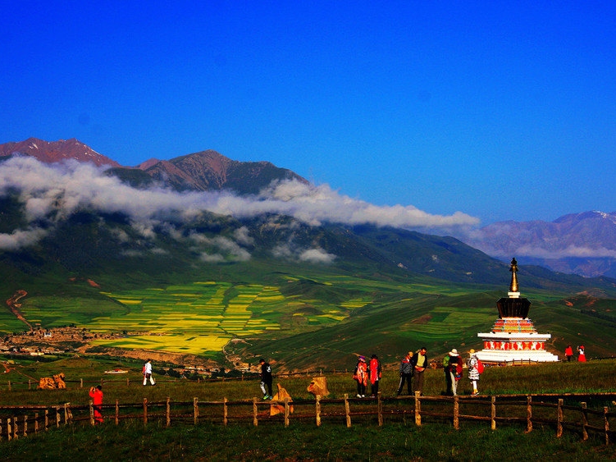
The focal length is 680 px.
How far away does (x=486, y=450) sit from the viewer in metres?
31.6

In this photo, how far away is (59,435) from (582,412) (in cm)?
3135

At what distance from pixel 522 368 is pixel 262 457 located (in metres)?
32.4

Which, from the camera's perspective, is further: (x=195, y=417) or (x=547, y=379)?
(x=547, y=379)

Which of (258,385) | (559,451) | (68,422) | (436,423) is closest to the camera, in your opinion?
(559,451)

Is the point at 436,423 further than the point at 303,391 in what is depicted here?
No

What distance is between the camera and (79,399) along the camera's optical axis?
5766cm

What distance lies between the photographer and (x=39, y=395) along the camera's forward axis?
2424 inches

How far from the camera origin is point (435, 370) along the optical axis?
221 feet

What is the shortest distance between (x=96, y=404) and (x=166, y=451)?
961 centimetres

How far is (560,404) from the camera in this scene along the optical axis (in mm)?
32378

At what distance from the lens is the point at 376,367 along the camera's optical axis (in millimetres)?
44292

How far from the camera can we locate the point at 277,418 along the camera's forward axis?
40741 millimetres

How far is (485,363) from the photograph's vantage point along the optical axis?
79.1m

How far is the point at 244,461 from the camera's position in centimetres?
3499

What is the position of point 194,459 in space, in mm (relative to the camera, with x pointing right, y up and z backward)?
(-6061, -12220, -36447)

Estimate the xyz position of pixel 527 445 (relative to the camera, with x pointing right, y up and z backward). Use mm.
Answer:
(10166, -9910, -31528)

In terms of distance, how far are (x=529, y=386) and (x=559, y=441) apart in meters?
15.8

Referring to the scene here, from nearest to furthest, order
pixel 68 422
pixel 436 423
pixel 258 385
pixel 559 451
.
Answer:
1. pixel 559 451
2. pixel 436 423
3. pixel 68 422
4. pixel 258 385

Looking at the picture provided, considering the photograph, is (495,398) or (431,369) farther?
(431,369)

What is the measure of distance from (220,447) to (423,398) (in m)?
11.4

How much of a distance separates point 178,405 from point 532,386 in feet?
81.4

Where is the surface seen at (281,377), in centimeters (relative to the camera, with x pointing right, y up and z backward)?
(-298, -1661, -7736)
